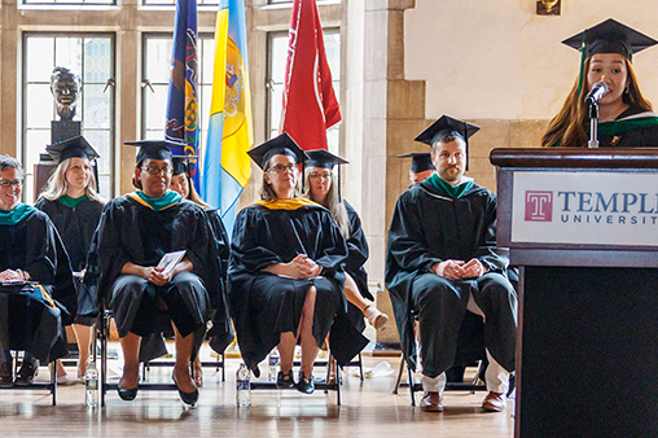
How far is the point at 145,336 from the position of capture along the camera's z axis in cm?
580

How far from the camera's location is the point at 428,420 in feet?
18.4

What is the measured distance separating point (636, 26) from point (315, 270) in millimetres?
3819

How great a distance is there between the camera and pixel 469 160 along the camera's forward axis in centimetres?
848

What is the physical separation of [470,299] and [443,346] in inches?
12.6

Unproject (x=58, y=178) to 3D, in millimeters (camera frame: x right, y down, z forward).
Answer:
(-1694, -257, 6989)

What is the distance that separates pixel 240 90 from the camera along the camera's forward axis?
320 inches

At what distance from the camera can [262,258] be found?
619cm

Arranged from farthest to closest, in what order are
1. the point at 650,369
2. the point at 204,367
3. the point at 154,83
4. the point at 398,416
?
the point at 154,83 > the point at 204,367 > the point at 398,416 > the point at 650,369

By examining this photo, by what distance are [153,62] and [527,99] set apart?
3.24 metres

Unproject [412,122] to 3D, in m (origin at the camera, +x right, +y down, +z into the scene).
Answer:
(0.61, -0.71, 8.45)

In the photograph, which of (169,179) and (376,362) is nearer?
(169,179)

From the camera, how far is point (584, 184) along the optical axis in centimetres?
365

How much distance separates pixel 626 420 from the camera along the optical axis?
372cm

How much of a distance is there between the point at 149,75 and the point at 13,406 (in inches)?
181

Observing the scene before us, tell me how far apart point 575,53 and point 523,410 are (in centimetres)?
529

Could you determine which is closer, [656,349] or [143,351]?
[656,349]

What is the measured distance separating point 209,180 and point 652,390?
471cm

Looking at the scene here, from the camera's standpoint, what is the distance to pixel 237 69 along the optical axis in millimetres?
8177

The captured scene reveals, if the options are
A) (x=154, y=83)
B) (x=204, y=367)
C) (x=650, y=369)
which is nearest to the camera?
(x=650, y=369)

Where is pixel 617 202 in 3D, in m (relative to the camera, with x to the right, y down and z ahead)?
(0.89, -0.05, 3.63)

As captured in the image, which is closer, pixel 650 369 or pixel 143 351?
pixel 650 369

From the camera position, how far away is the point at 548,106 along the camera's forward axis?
8.56m
